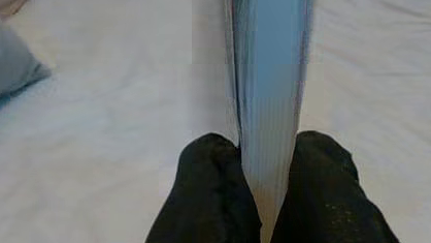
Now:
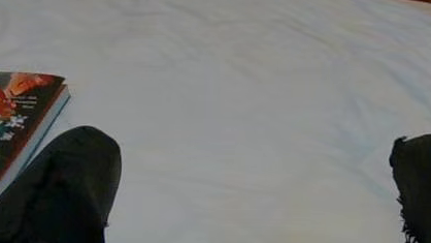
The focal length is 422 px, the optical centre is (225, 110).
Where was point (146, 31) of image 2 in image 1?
[302, 82]
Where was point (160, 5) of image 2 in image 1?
[307, 48]
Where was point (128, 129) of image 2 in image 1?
hidden
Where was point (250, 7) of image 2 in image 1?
[411, 54]
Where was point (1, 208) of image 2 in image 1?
on the gripper
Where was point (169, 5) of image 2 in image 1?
[318, 48]
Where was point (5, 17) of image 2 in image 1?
[146, 57]
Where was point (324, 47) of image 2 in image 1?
out of view
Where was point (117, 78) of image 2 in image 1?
hidden
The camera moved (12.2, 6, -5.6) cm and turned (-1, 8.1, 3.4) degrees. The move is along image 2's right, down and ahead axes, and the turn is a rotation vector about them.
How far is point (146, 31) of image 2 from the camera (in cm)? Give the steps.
Match in image 1: (302, 82)
Lens distortion: small
Without the rotation = (302, 82) rotated by (1, -8.1, -3.4) degrees = (240, 72)
Disparity in x = 240 - 146 = 94 px
Pixels from centre = 240 - 225 = 15 px
Depth = (focal length * move right - pixels from centre * move ahead) / disparity = (422 * 12.2 - 15 * (-5.6)) / 94 = (5148.4 - (-84)) / 94 = 5232.4 / 94 = 55.7 cm
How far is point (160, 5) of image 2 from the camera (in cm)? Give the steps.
Match in image 1: (307, 48)
Lens distortion: small
Without the rotation = (307, 48) rotated by (1, -8.1, -3.4) degrees = (243, 39)
Disparity in x = 243 - 160 = 83 px
Pixels from centre = 243 - 225 = 18 px
Depth = (focal length * move right - pixels from centre * move ahead) / disparity = (422 * 12.2 - 18 * (-5.6)) / 83 = (5148.4 - (-100.8)) / 83 = 5249.2 / 83 = 63.2 cm
